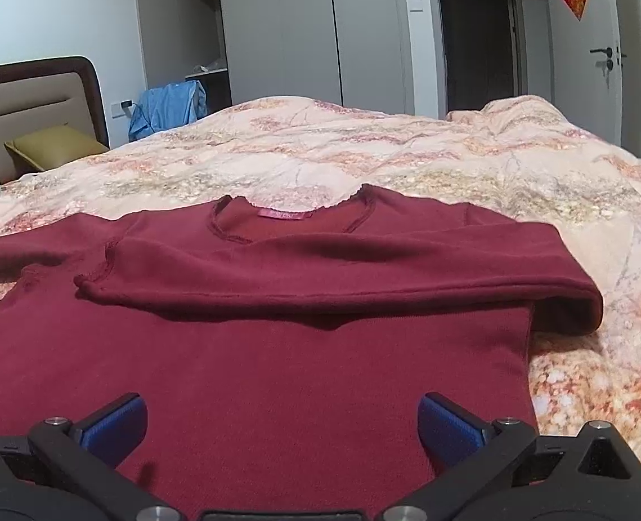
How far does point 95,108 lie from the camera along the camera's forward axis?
196.8 centimetres

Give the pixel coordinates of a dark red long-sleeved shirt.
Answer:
(255,357)

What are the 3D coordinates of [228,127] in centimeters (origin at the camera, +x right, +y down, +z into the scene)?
(-32.3, -48.2, 143.7)

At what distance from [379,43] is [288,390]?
2.856 m

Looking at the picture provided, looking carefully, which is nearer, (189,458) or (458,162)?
(189,458)

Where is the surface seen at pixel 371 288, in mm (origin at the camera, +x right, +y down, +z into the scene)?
(30, 16, 245)

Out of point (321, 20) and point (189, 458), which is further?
point (321, 20)

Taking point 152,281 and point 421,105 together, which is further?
point 421,105

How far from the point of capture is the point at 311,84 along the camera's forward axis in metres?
2.773

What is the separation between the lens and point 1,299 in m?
0.291

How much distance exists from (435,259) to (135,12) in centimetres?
313.2

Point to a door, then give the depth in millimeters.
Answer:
[587,36], 1755 millimeters

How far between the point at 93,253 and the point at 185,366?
8.80 inches

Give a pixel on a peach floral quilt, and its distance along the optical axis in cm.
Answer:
(475, 160), 63.4 cm

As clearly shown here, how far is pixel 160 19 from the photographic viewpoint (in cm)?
267.9

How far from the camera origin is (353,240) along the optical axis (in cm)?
30.7

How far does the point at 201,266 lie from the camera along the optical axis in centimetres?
30.6

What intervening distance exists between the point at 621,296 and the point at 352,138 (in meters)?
0.849

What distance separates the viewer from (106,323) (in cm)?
25.5

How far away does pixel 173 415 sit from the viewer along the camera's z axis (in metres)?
0.170
